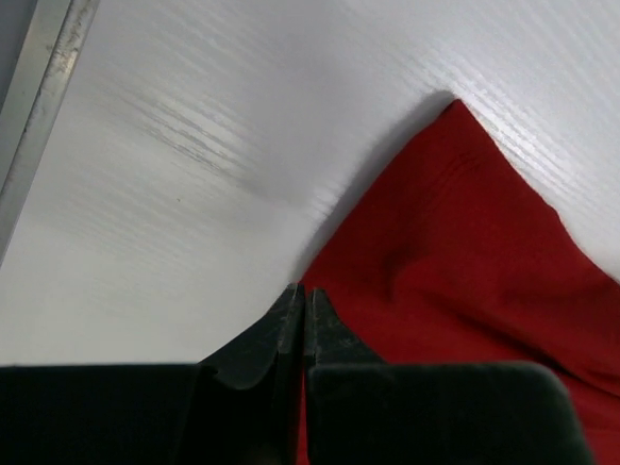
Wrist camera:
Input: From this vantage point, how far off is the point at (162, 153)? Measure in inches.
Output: Roughly 6.2 in
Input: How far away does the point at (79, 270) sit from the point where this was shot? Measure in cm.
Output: Roughly 18.2 cm
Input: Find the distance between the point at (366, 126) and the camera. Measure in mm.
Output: Roughly 153 mm
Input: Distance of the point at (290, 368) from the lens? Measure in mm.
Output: Roughly 75 mm
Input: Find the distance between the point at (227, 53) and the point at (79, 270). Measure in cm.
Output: Roughly 11.3 cm
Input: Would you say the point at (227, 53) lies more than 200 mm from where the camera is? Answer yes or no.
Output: No
